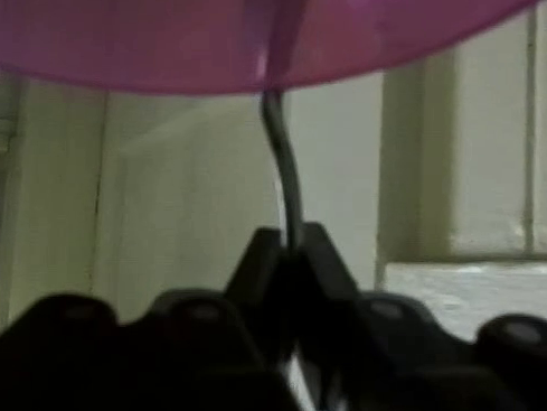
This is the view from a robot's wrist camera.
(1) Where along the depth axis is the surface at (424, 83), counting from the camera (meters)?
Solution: 0.388 m
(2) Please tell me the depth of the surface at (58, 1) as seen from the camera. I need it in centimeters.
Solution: 12.1 cm
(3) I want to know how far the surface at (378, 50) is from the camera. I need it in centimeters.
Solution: 11.3 cm
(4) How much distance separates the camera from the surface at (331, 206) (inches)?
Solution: 16.1 in
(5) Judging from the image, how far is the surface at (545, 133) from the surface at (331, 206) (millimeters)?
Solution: 116 mm
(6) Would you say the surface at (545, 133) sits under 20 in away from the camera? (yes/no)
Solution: yes
